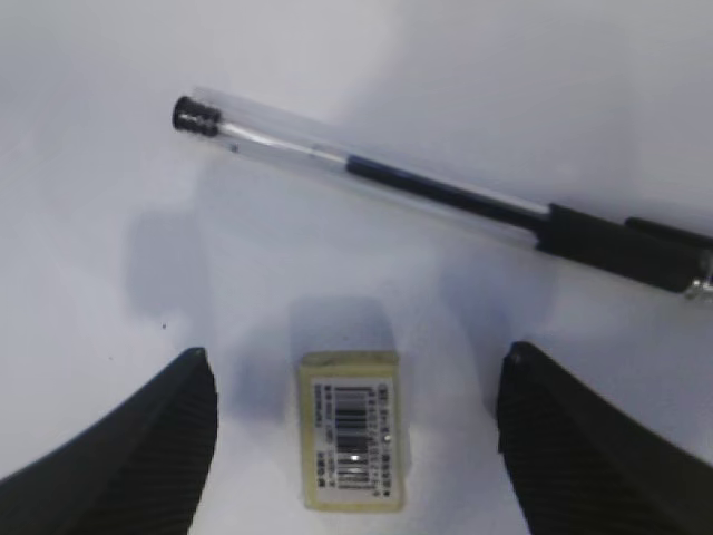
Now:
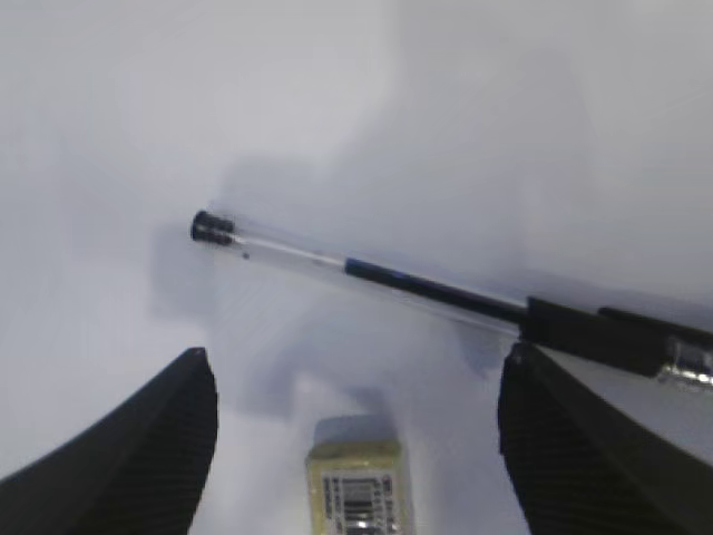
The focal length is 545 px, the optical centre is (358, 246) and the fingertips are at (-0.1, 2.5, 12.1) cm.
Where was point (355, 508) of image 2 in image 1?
[347, 416]
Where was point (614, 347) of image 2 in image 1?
[641, 259]
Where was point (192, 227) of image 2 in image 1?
[174, 115]
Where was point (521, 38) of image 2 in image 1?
out of view
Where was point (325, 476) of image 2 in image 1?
[317, 383]
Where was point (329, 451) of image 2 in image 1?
[321, 359]
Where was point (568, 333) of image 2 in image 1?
[592, 244]
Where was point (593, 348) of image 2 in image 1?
[618, 260]
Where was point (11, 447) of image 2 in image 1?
out of view
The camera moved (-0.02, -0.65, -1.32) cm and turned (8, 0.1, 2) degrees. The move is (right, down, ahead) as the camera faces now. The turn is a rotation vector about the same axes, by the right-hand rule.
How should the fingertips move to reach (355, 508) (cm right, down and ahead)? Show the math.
Match in image 1: (347, 416)
Lens distortion: small
Without the rotation = (347, 416) rotated by (-8, -0.1, -2) degrees = (353, 504)
Parallax in y = 504 - 508 = -4 px, too small to triangulate
Depth by eye: about 12.5 cm
Right of the camera = (x - centre x) * depth / focal length = (355 - 358) * 12.5 / 545 = -0.1 cm
Down from the camera = (y - centre y) * depth / focal length = (508 - 246) * 12.5 / 545 = 6.0 cm
From the fingertips = (right, down, depth) - fingertips = (-0.1, 6.0, 12.5) - (-0.1, 2.5, 12.1) = (0.0, 3.5, 0.4) cm
Between the fingers? no
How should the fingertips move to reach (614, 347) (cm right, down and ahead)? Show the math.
Match in image 1: (641, 259)
Lens distortion: small
Without the rotation = (641, 259) rotated by (-8, -0.1, -2) degrees = (645, 326)
Parallax in x = 645 - 614 = 31 px
Pixels from centre = 645 - 358 = 287 px
Depth = (focal length * move right - pixels from centre * move ahead) / parallax = (545 * (-0.02) - 287 * (-1.32)) / 31 = (-10.9 - (-378.84)) / 31 = 367.94 / 31 = 11.9 cm
Right of the camera = (x - centre x) * depth / focal length = (614 - 358) * 11.9 / 545 = 5.6 cm
Down from the camera = (y - centre y) * depth / focal length = (347 - 246) * 11.9 / 545 = 2.2 cm
From the fingertips = (right, down, depth) - fingertips = (5.6, 2.2, 11.9) - (-0.1, 2.5, 12.1) = (5.7, -0.3, -0.2) cm
Between the fingers? no
